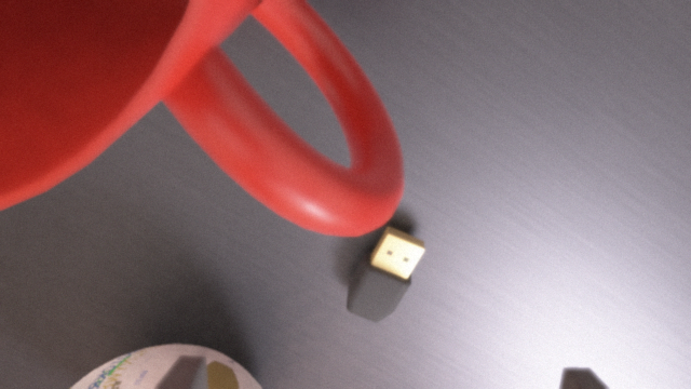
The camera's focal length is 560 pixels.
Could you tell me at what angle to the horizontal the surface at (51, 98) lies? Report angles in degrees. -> 89°
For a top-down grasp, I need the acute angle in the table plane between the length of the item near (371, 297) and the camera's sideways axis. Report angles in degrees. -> 67°
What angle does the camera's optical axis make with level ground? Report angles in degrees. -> 61°
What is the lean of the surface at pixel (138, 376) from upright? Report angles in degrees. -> 8°
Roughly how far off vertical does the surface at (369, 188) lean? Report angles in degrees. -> 6°
